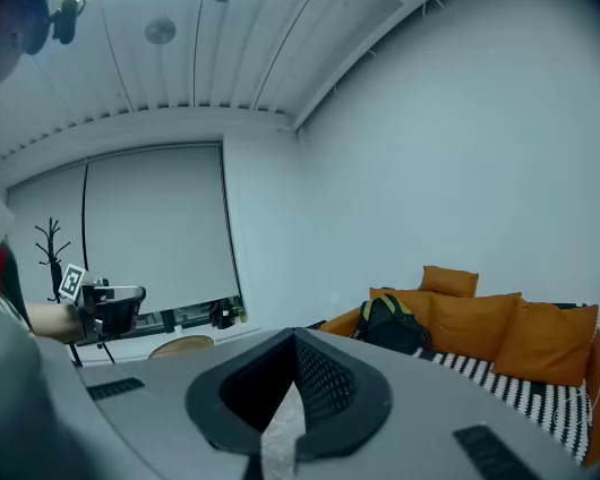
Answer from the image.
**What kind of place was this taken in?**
An indoor room with white walls

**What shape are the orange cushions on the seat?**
The orange cushions are roughly rectangular.

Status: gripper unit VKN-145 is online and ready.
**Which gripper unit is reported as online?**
The unit reported as online is VKN-145.

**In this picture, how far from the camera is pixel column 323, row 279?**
approx. 2.00 m

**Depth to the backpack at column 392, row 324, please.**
approx. 0.88 m

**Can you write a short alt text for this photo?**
A wide-angle view across a grey table towards a sofa with orange cushions, a backpack and a large window with its blinds down.

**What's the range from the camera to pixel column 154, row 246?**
approx. 1.33 m

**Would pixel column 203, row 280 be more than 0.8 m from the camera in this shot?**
yes

